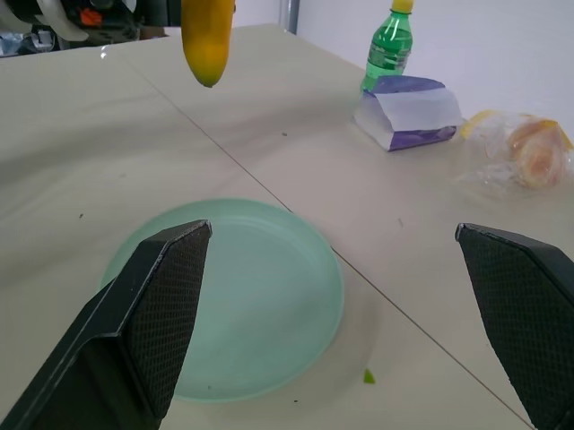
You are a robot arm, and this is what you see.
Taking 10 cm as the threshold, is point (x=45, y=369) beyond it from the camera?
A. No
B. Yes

A

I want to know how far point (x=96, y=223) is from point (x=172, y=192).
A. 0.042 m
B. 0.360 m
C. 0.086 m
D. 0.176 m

C

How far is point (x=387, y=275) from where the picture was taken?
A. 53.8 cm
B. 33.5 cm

B

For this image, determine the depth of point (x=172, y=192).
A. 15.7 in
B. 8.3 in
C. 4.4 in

A

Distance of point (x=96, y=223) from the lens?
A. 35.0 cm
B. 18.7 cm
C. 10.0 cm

A

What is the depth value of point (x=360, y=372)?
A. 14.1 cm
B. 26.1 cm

B

